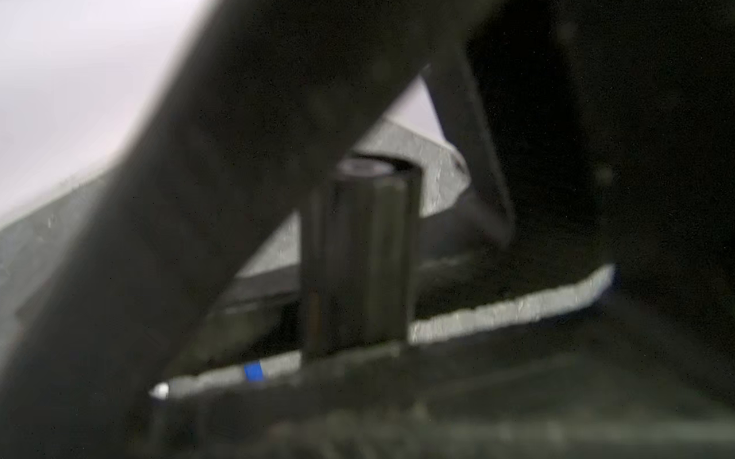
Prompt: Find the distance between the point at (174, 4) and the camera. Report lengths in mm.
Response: 441 mm

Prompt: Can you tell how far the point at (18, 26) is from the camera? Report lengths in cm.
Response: 32.2 cm

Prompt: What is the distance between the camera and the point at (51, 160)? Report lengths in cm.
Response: 38.9 cm

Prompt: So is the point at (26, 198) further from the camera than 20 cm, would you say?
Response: yes

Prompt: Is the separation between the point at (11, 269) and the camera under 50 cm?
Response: yes

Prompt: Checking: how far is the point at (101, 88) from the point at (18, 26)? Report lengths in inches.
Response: 3.5 in

